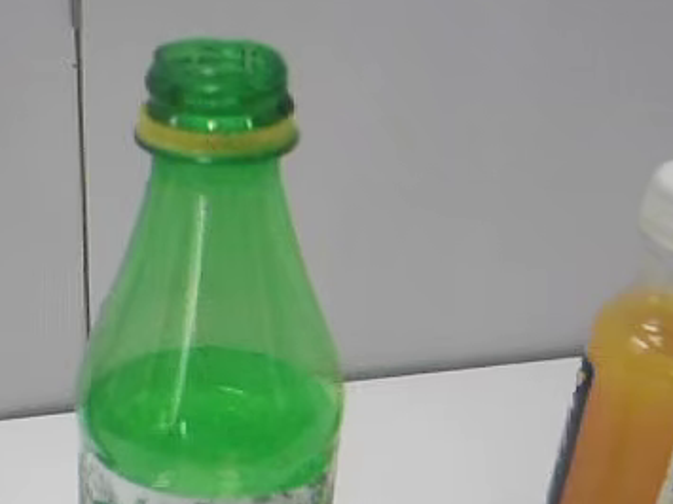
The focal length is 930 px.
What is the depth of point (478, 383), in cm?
53.0
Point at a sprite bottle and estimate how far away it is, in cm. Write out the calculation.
Location: (209, 404)
Edge pixels: (82, 428), (338, 428)
Size in pixels = 338 − 82 = 256 px
Physical size ≈ 5.7 cm
Distance from the camera = focal length × physical size / size in pixels = 930 × 5.7 / 256 = 20.7 cm
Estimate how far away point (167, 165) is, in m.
0.18
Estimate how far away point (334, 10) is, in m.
0.43
